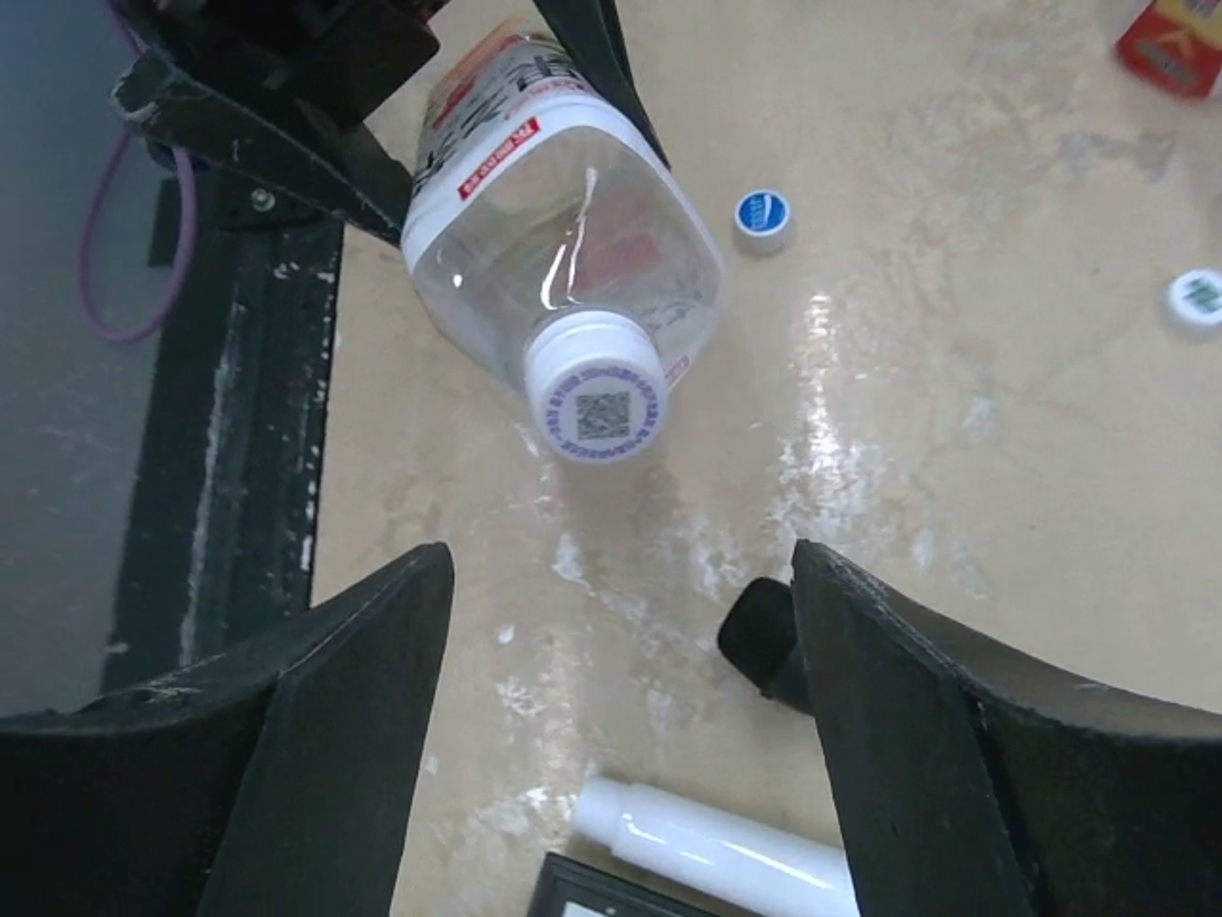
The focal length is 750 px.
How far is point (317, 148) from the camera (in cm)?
21.6
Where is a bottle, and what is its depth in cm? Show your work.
Pixel: (562, 258)
Opposite edges: (454, 345), (656, 159)
Size in pixels = sqrt((656 - 454)^2 + (345 - 159)^2) = 275 px
True size ≈ 6.8 cm
Distance from the camera = focal length * true size / size in pixels = 750 * 6.8 / 275 = 18.5 cm
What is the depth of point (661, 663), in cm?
35.5
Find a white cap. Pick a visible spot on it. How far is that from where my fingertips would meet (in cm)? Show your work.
Where the fingertips would meet: at (619, 560), depth ≈ 14.9 cm
White cap: at (596, 381), depth ≈ 15.5 cm
Forward = object depth - fingertip depth = 15.5 - 14.9 = 0.6 cm
Right of the fingertips ≈ -0.5 cm
Down from the fingertips ≈ -3.6 cm
Total distance = sqrt(forward^2 + right^2 + down^2) = sqrt(0.6^2 + (-0.5)^2 + (-3.6)^2) = 3.7 cm
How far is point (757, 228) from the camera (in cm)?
39.6
